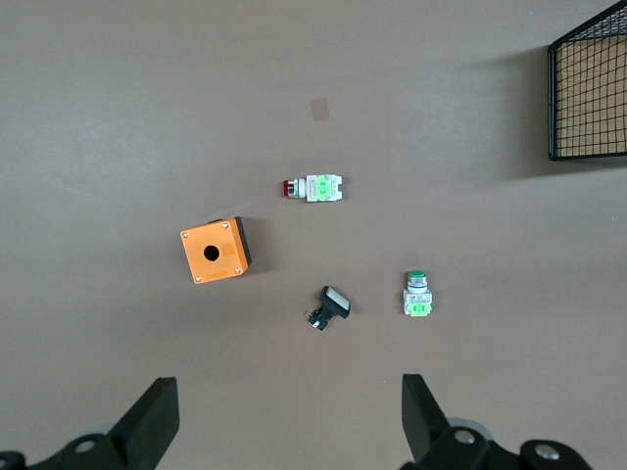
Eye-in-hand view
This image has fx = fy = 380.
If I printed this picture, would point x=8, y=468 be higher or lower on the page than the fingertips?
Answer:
lower
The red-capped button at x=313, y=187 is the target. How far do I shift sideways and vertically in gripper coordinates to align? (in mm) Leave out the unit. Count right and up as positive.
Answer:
+6, +102
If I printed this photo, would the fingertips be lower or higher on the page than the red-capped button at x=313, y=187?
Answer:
lower
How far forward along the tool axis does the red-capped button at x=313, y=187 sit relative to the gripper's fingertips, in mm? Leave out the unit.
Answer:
379
